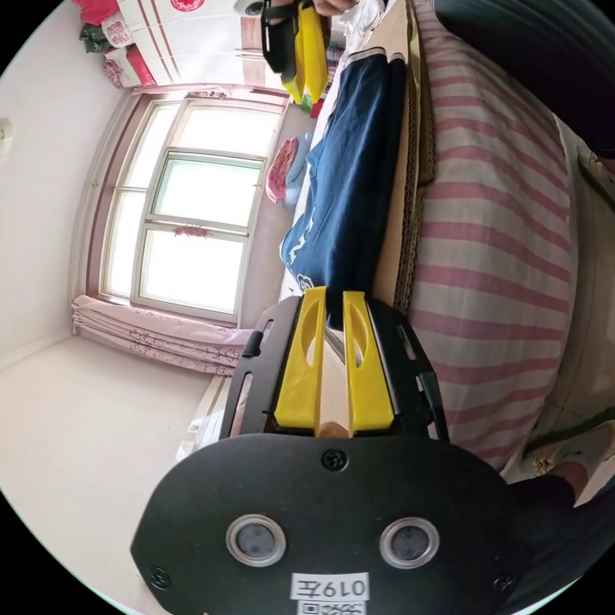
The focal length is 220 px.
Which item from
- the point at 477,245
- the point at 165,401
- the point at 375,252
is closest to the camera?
the point at 477,245

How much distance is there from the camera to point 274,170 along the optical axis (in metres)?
2.134

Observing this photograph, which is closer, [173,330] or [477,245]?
[477,245]

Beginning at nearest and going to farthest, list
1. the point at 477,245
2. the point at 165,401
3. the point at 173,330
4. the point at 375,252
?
the point at 477,245 < the point at 375,252 < the point at 165,401 < the point at 173,330

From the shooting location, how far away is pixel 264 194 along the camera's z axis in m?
2.614

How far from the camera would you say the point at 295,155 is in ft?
6.457

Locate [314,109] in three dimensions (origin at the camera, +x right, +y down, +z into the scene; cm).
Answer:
(2.3, -279.4, 229.8)

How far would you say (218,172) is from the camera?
103.61 inches

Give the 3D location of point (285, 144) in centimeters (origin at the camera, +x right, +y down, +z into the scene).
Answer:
(-29.7, -186.6, 207.8)

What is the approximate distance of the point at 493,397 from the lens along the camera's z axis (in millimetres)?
161

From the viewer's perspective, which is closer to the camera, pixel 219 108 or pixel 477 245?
pixel 477 245

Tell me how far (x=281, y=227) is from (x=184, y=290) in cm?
163.8

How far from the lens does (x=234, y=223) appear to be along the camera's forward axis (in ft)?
9.204

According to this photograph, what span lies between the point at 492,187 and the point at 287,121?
3.523m

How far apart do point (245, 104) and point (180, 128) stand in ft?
3.623

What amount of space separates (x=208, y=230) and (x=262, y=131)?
5.604ft

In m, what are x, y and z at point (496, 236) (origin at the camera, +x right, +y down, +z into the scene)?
(0.166, -0.061, 0.140)

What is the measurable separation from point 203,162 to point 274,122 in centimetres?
123.7

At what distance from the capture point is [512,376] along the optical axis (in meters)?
0.164

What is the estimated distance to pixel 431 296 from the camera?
0.166 meters

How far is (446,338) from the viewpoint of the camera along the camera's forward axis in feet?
0.520
